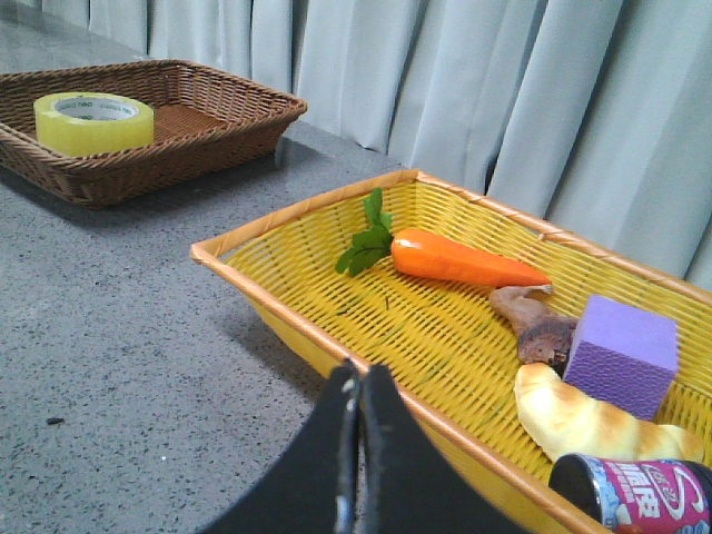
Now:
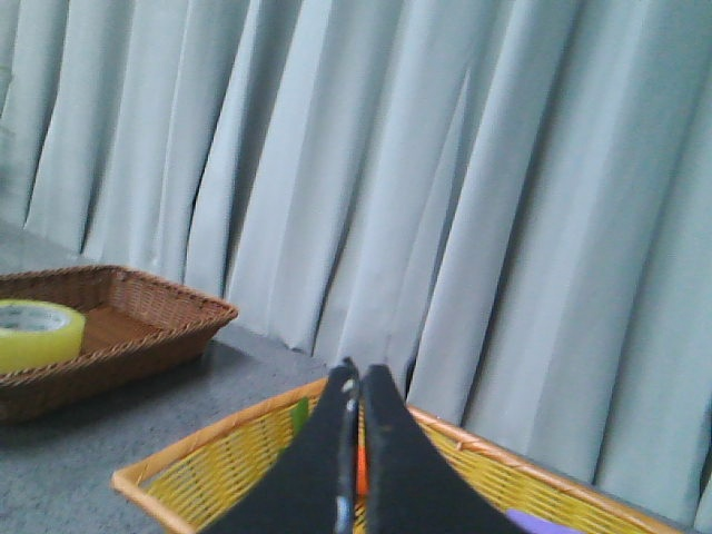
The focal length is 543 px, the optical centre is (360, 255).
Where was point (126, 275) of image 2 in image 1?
[191, 71]
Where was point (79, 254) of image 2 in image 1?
[145, 54]
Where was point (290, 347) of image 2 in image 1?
[364, 146]
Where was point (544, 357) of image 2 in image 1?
[647, 148]
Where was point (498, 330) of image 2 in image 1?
[596, 121]
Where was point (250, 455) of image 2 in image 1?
[325, 239]
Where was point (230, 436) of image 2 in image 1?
[304, 220]
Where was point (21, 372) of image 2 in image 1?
[96, 155]
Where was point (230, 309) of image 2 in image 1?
[300, 104]
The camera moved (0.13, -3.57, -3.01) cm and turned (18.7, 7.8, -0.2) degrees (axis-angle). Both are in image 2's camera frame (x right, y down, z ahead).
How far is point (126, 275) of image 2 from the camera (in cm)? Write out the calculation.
In image 1: (191, 71)
Lens distortion: small
With the camera's turn undone = (191, 71) rotated by (-18.7, -7.8, 0.2) degrees = (118, 250)
Shift in y = 250 - 275 = -25 px
Pixels from centre = 250 - 255 = -5 px
Depth = (focal length * move down - pixels from centre * move ahead) / shift = (543 * (-3.57) - (-5) * (-3.01)) / (-25) = (-1938.51 - 15.05) / (-25) = -1953.56 / (-25) = 78.1 cm
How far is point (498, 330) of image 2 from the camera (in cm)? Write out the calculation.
In image 1: (596, 121)
Lens distortion: small
With the camera's turn undone = (596, 121) rotated by (-18.7, -7.8, 0.2) degrees = (508, 304)
Shift in y = 304 - 330 = -26 px
Pixels from centre = 304 - 255 = 49 px
Depth = (focal length * move down - pixels from centre * move ahead) / shift = (543 * (-3.57) - 49 * (-3.01)) / (-26) = (-1938.51 - (-147.49)) / (-26) = -1791.02 / (-26) = 68.9 cm
